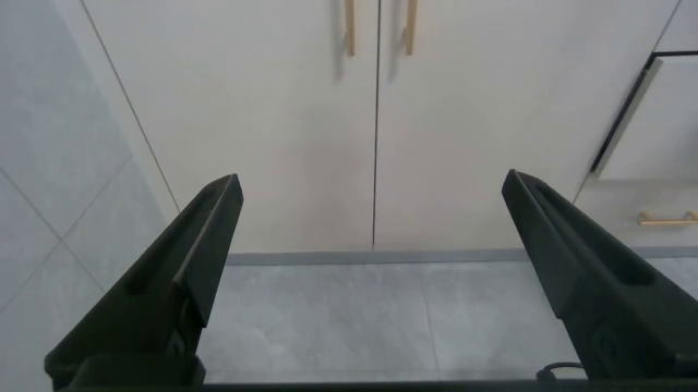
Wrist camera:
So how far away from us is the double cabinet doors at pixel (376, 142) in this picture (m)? 0.627 m.
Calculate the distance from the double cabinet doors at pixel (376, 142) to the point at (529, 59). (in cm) 26.5 cm.
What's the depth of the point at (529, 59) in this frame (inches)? 20.8 in.
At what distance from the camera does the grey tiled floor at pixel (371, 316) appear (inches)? 33.1 in.
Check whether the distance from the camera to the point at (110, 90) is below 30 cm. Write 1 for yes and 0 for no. 0
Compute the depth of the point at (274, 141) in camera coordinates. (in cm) 61.8 cm.
